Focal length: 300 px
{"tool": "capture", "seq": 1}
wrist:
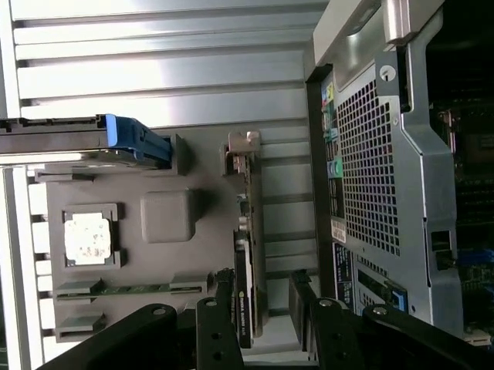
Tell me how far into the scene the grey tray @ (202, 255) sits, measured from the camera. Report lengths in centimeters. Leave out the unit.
31.3
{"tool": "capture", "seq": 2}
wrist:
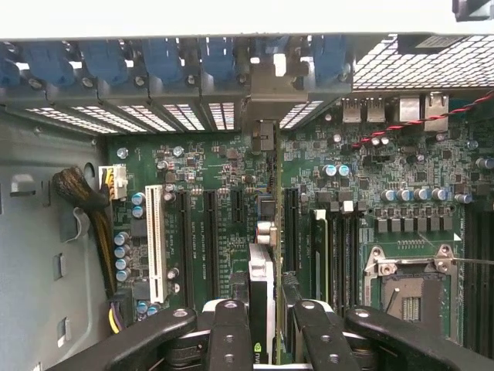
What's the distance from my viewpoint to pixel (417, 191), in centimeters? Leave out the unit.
23.2
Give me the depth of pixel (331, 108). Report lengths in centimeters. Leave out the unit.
22.2
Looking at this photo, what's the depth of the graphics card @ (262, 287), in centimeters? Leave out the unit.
13.2
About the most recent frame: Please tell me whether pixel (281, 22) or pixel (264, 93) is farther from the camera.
pixel (264, 93)
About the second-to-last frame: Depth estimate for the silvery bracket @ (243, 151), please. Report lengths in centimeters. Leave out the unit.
19.2
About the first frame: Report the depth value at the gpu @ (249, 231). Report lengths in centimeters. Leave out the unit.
23.7
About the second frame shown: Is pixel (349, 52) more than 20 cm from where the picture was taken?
No.
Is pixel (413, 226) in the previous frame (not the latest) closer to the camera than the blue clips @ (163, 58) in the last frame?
No.
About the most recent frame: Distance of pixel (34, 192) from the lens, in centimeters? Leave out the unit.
15.3
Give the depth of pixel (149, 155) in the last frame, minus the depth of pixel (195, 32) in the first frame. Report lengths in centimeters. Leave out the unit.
-8.4
